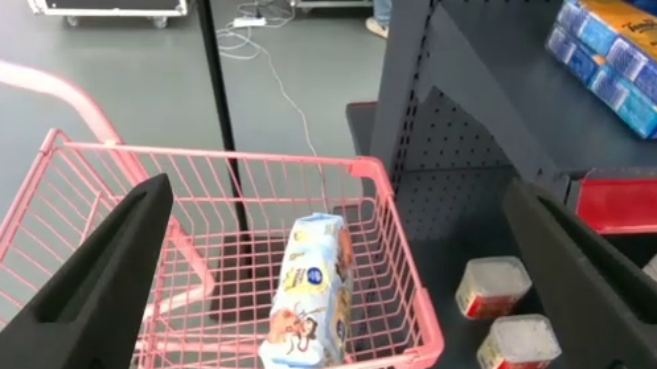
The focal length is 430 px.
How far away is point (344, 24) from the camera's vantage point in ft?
7.75

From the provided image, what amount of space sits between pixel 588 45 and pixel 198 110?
5.726 feet

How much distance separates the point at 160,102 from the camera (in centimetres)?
194.7

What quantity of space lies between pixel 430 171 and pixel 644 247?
15.22 inches

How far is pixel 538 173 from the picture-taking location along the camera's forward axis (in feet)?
1.13

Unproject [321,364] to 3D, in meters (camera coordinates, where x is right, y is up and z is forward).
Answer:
(-0.008, -0.181, 0.430)

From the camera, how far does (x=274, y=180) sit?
1.61 meters

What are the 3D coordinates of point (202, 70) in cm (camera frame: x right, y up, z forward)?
(-62.0, 55.0, 213.3)

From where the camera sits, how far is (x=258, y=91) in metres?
1.95

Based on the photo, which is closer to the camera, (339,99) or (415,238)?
(415,238)

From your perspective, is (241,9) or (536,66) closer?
(536,66)

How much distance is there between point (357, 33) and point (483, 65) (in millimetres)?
2004

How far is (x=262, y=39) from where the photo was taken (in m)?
2.21

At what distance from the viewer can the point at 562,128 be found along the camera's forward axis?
1.158 ft

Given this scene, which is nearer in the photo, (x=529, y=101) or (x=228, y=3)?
(x=529, y=101)

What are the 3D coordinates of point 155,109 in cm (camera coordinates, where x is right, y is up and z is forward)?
(-77.2, 33.1, 191.4)

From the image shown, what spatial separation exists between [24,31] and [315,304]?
2.56 metres

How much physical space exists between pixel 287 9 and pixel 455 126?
79.32 inches

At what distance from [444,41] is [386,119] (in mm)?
202

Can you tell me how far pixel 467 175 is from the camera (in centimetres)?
71.7

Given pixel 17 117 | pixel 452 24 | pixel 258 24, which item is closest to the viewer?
pixel 452 24

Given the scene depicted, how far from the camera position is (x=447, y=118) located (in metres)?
0.63

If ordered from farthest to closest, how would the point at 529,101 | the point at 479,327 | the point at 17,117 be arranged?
1. the point at 17,117
2. the point at 479,327
3. the point at 529,101
